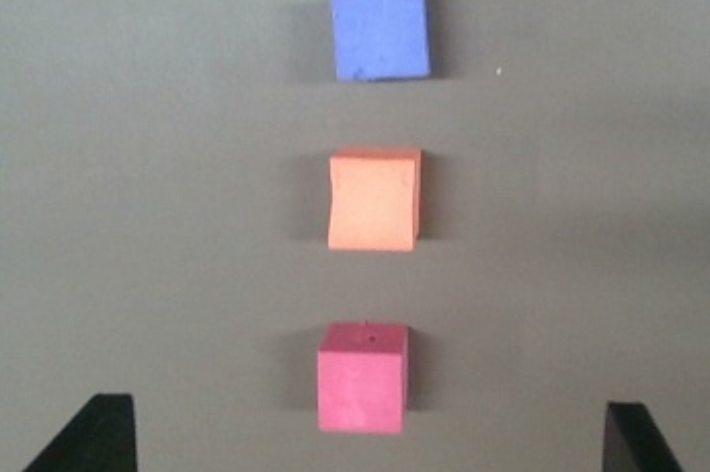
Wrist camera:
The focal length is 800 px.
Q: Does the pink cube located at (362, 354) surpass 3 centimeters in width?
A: yes
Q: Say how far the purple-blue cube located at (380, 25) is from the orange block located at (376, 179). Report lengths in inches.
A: That's roughly 4.0 inches.
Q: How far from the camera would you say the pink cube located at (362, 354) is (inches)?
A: It's 22.0 inches away.
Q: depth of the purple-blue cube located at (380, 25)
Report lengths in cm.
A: 52.9 centimeters, roughly.
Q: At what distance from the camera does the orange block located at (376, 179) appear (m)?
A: About 0.537 meters.
